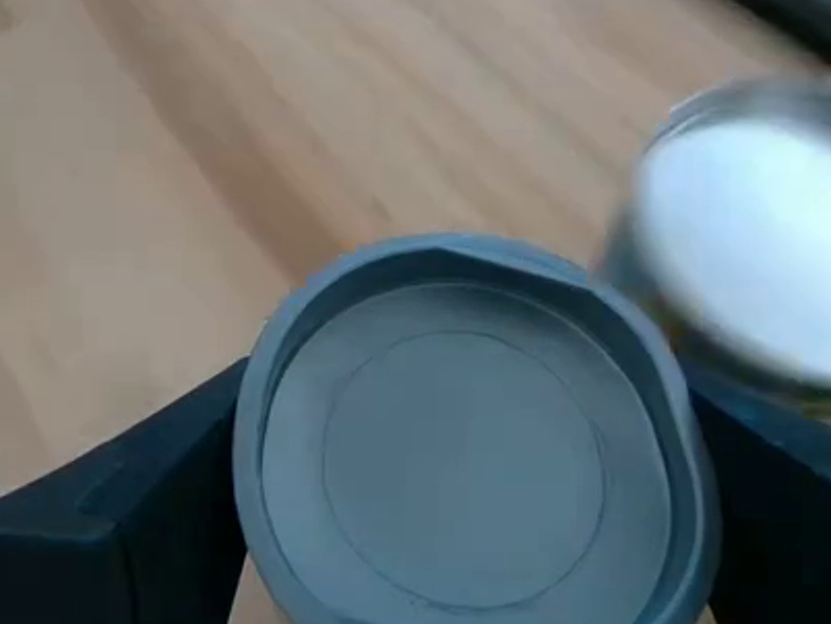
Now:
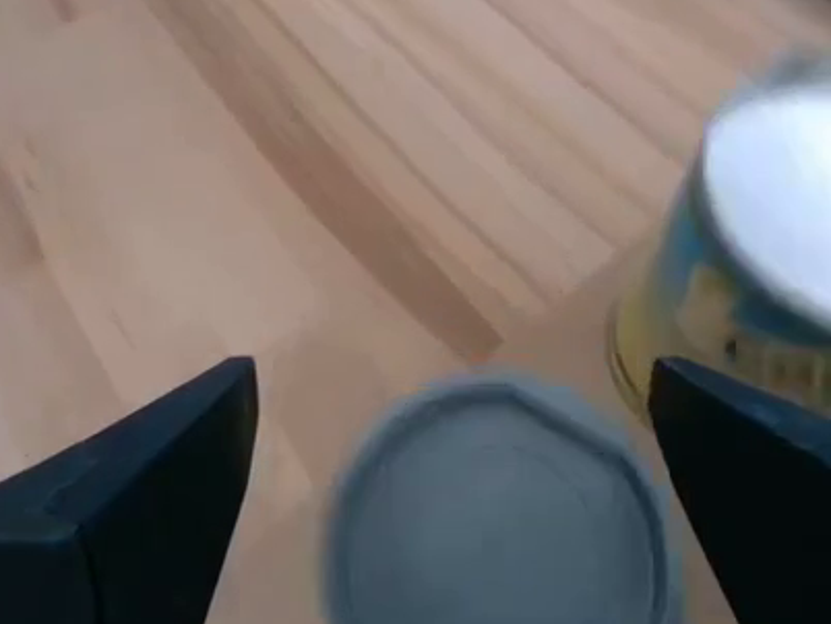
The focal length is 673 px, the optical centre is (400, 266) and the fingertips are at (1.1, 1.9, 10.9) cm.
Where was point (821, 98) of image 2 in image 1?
[755, 131]
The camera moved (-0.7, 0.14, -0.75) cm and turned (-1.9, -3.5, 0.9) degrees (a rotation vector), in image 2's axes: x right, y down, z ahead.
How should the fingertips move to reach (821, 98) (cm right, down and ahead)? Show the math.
In image 1: (755, 131)
Lens distortion: small, but the shift is too small to rely on once the turn is undone
Estimated depth ≈ 13.9 cm
Right of the camera = (x - centre x) × depth / focal length = (821 - 400) × 13.9 / 673 = 8.7 cm
Down from the camera = (y - centre y) × depth / focal length = (98 - 266) × 13.9 / 673 = -3.5 cm
Offset = (right, down, depth) - fingertips = (8.7, -3.5, 13.9) - (1.1, 1.9, 10.9) = (7.6, -5.4, 3.0) cm
Between the fingers? no
